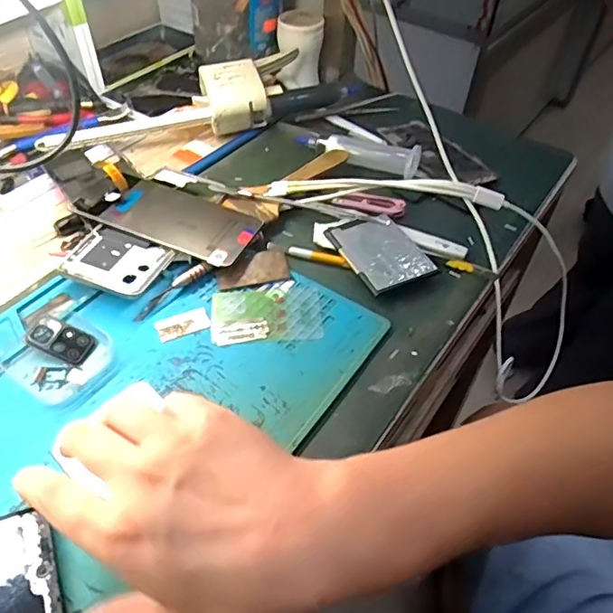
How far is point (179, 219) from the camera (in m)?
0.474
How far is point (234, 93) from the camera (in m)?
0.560
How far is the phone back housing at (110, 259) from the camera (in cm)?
43.5
